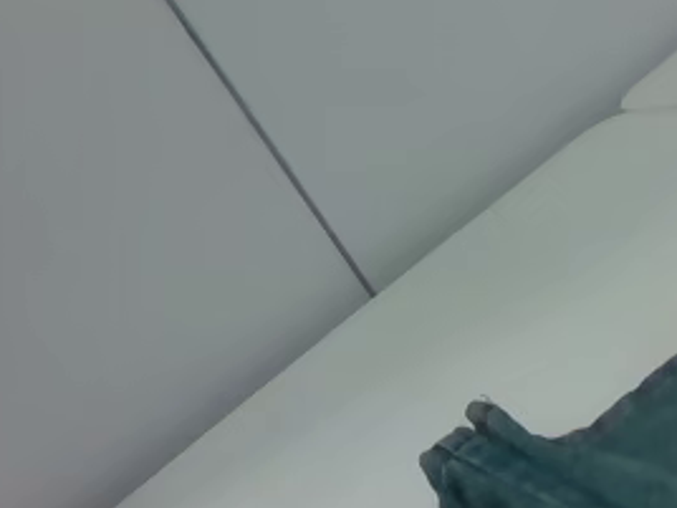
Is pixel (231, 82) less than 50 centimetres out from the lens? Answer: No
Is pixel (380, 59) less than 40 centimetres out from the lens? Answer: No
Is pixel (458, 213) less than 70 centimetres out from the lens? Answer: No
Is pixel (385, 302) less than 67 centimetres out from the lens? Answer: No
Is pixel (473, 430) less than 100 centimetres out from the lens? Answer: Yes
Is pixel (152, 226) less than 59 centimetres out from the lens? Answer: No
